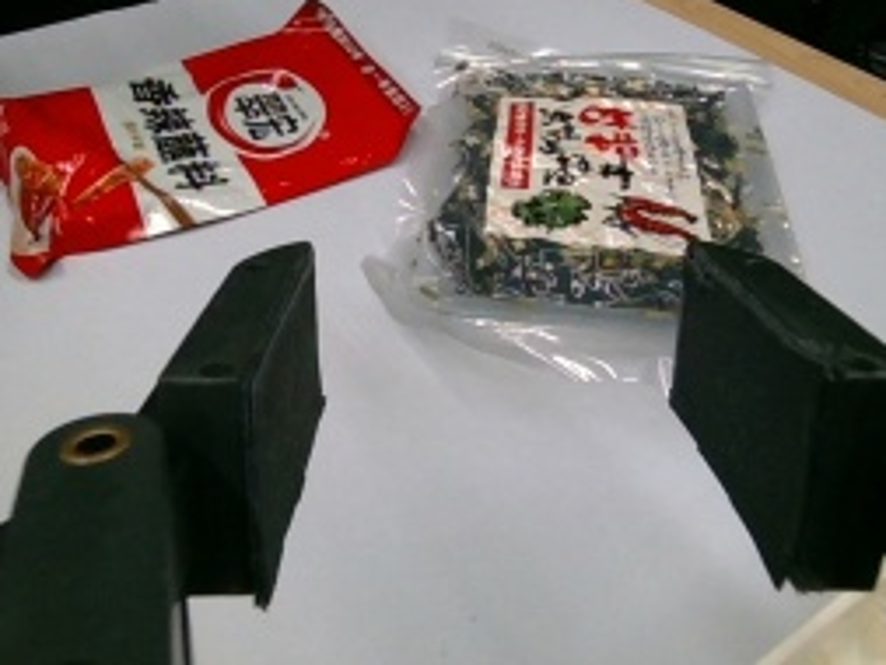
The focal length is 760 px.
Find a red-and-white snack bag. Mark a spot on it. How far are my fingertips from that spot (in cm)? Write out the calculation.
Where the fingertips would meet: at (493, 290), depth ≈ 11.2 cm
Red-and-white snack bag: at (159, 152), depth ≈ 39.8 cm
Ahead = object depth - fingertip depth = 39.8 - 11.2 = 28.6 cm
Right of the fingertips ≈ -15.2 cm
Down from the fingertips ≈ -5.5 cm
Distance = √(ahead² + right² + down²) = √(28.6² + (-15.2)² + (-5.5)²) = 32.9 cm
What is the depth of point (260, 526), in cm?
7.2
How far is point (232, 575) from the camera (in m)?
0.07
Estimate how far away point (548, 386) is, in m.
0.30
